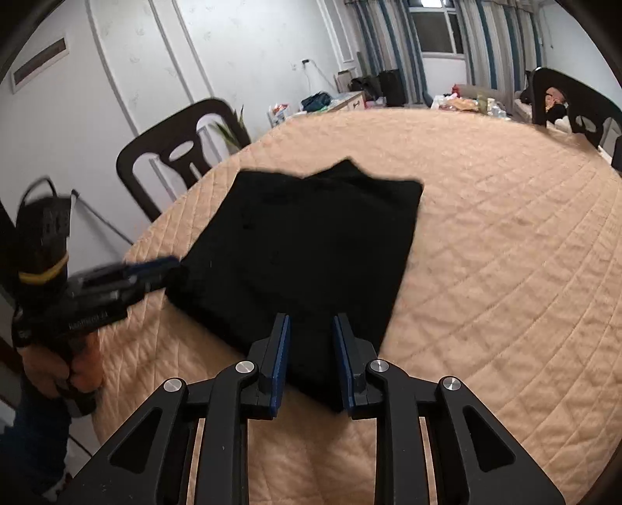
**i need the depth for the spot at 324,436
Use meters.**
approx. 0.107m

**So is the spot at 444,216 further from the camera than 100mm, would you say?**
yes

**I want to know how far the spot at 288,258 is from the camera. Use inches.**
approx. 6.9in

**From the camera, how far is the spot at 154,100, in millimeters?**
approx. 982mm

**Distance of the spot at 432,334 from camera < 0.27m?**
yes

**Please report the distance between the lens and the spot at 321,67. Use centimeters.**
approx. 223.3cm

